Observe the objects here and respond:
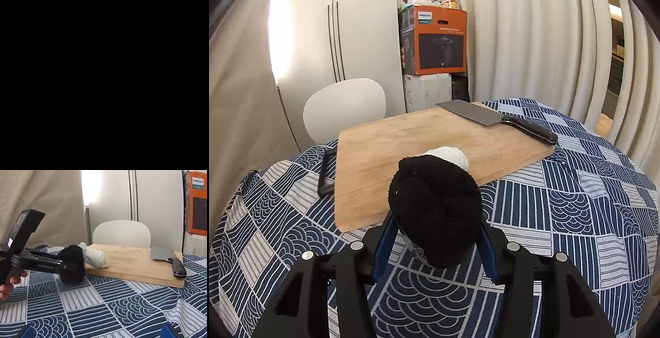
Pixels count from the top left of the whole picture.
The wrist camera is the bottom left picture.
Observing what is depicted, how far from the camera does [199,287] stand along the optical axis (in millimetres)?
314

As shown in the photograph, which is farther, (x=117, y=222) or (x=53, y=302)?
(x=117, y=222)

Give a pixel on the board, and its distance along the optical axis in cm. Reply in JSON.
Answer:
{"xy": [135, 265], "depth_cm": 41.3}

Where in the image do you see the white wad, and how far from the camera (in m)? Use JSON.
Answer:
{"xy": [96, 257], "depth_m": 0.372}

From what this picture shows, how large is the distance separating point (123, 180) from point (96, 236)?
744 millimetres

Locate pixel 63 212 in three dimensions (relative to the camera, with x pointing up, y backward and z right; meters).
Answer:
(0.281, -0.997, -0.256)

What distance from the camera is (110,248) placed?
1.917 ft

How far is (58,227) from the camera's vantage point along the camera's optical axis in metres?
0.957

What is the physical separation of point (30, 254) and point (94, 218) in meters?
1.443

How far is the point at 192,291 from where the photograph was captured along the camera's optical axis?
11.62 inches

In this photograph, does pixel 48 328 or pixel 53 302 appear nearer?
pixel 48 328

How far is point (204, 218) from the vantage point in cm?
107.5

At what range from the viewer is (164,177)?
1.295 meters

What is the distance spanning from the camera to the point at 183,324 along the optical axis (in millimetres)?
207

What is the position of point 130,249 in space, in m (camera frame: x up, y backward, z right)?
(0.019, -0.567, 0.095)

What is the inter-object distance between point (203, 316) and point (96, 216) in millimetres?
1532

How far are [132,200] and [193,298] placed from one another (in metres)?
1.347

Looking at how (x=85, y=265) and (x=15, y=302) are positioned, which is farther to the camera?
(x=85, y=265)

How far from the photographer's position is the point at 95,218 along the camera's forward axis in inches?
65.22
